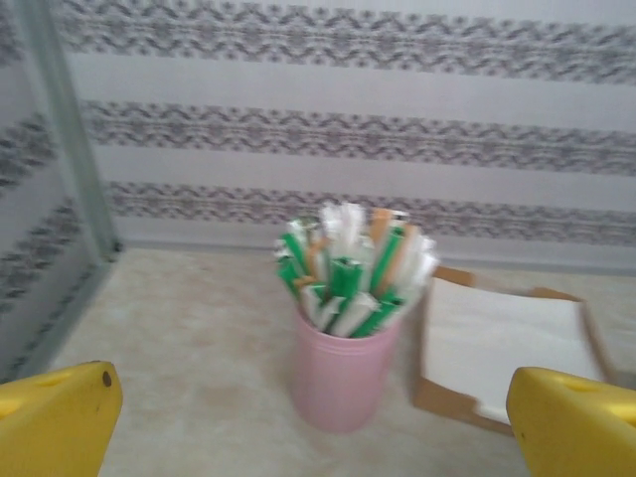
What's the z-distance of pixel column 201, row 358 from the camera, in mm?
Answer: 502
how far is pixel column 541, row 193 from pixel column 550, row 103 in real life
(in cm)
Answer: 14.9
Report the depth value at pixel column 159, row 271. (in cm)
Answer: 63.1
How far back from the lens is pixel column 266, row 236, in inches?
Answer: 27.7
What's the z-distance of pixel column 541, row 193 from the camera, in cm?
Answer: 63.7
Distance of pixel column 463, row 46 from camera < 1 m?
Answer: Yes
